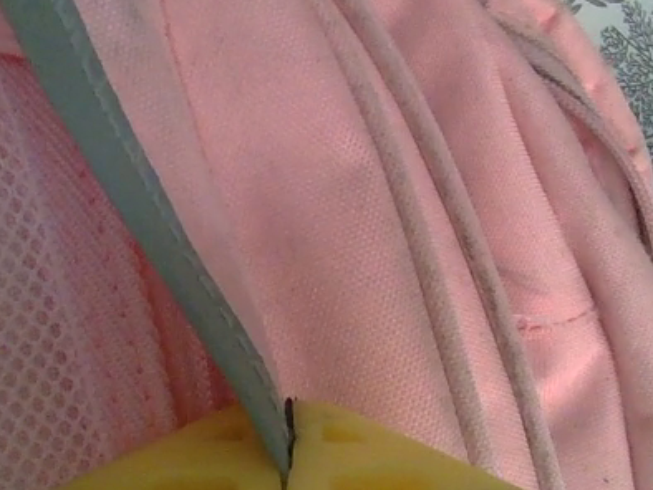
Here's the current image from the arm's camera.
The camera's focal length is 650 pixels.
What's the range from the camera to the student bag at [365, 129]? Roughly 105 millimetres.
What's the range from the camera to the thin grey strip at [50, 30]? Roughly 81 millimetres.
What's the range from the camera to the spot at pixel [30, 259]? Roughly 87 millimetres.
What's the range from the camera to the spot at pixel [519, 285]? Roughly 138 millimetres.
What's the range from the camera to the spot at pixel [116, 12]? Roughly 88 millimetres.
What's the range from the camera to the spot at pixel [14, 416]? Roughly 86 millimetres.
